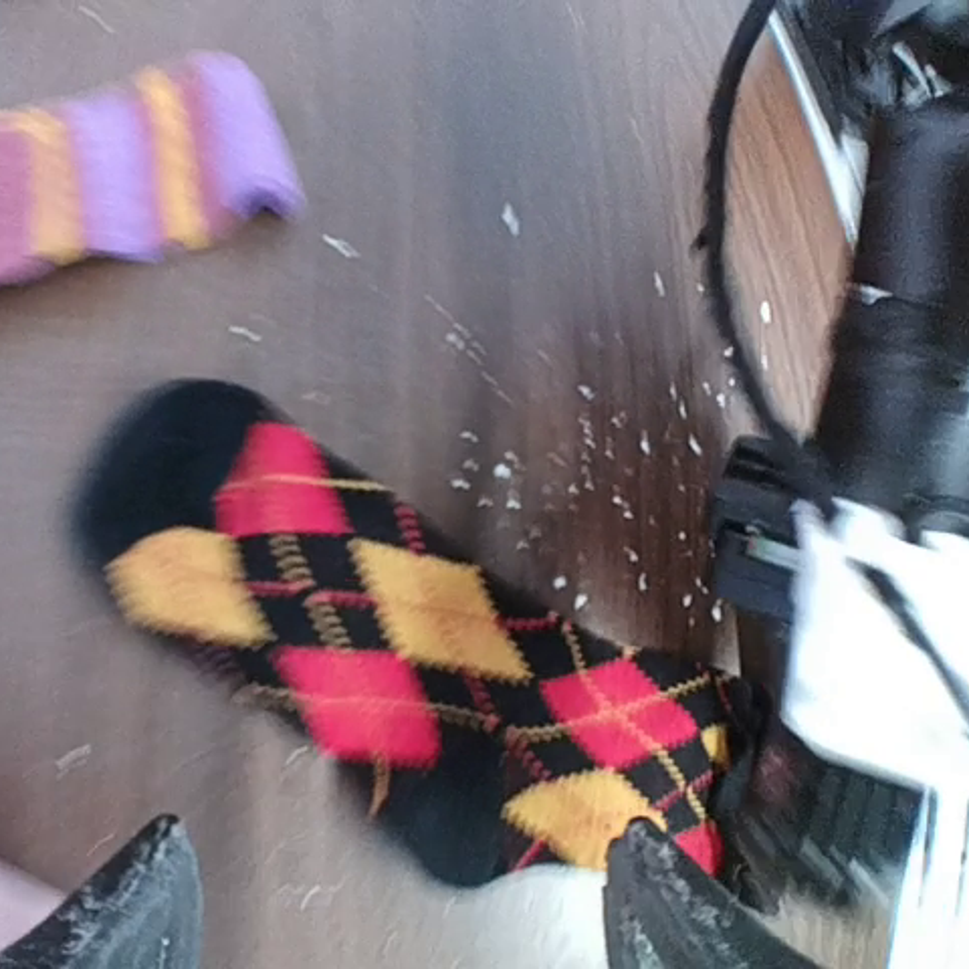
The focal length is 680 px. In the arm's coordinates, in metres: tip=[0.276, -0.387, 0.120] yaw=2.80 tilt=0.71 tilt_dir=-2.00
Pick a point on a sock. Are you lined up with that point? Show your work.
Sock: at (505, 737)
Where the gripper would land if lowered straight down: (375, 775)
Error right in the picture: about 0.038 m
Error up in the picture: about 0.012 m
Picture right, in the arm's axes = (cos(yaw), sin(yaw)) = (cos(2.80), sin(2.80)) = (-0.942, 0.335)
Picture up, in the arm's axes = (-sin(yaw), cos(yaw)) = (-0.335, -0.942)
Move = error right * picture right + error up * picture up = 0.038 * (-0.942, 0.335) + 0.012 * (-0.335, -0.942) = (-0.040, 0.001) m
Goal = tip + move = (0.276, -0.387) + (-0.040, 0.001) = (0.236, -0.386) m
Length of the move = sqrt((-0.040)^2 + 0.001^2) = 0.040 m
Lined up (within 0.02 m)? 0.040 >= 0.02, so no
